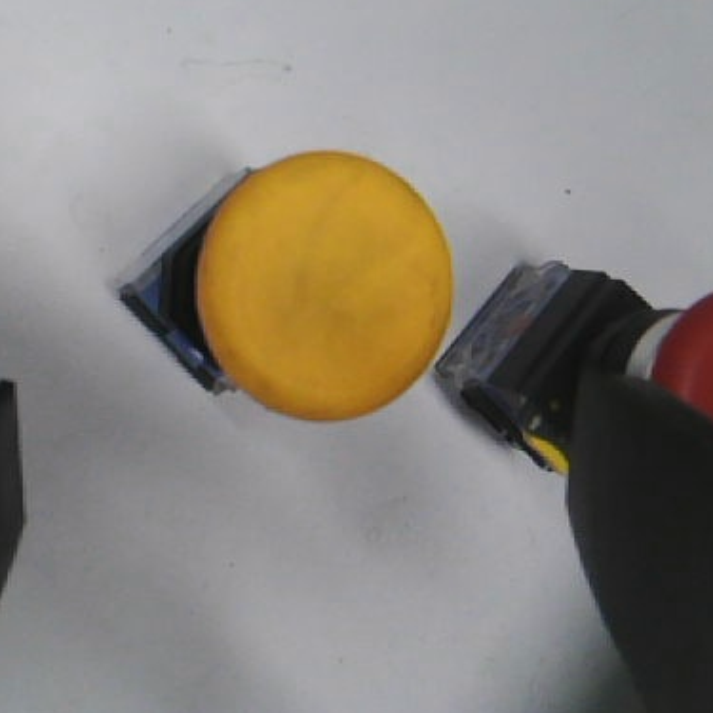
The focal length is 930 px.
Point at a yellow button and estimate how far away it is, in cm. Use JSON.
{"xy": [324, 288], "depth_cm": 13.2}
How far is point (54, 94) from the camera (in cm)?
19.4
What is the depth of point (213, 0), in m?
0.206
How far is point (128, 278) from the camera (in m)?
0.198
